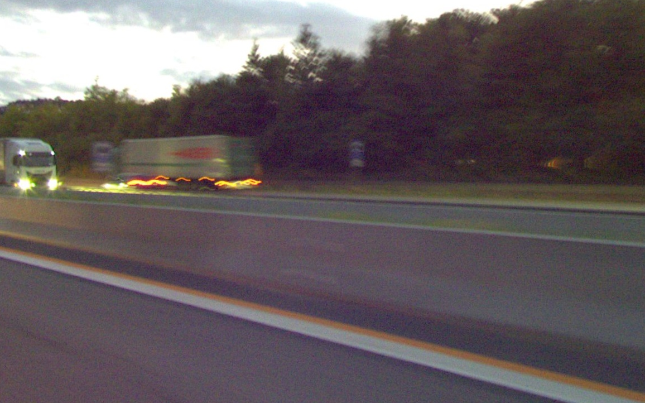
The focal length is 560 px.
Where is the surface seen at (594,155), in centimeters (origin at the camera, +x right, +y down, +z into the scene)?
(1511, -252, 3148)

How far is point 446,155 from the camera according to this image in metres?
38.2

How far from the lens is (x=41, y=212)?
1103 centimetres

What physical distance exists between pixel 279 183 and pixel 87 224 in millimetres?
36235

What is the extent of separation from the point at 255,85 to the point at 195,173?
690 inches

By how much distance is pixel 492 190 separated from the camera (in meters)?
29.9

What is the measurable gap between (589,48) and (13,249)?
1351 inches

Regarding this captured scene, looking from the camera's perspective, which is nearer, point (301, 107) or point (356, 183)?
point (356, 183)

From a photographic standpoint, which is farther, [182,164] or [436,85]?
[436,85]

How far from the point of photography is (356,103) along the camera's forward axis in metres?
46.8

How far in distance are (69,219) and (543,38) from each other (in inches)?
1338

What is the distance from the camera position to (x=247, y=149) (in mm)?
36955

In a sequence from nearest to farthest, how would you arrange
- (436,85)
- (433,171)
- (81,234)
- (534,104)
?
(81,234), (534,104), (433,171), (436,85)

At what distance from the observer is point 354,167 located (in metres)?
42.0

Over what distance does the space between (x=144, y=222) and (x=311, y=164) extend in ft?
119

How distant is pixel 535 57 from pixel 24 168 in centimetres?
3772

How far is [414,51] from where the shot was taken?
40.7 metres

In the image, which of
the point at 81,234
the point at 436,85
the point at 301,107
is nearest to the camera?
the point at 81,234

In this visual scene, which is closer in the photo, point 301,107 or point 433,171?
point 433,171

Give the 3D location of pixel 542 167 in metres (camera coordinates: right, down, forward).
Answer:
(13.24, -2.03, 34.09)

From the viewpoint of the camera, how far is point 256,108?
191 ft

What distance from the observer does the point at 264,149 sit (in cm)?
3823

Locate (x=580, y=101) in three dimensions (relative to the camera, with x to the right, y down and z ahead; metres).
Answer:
(16.00, -6.03, 34.82)
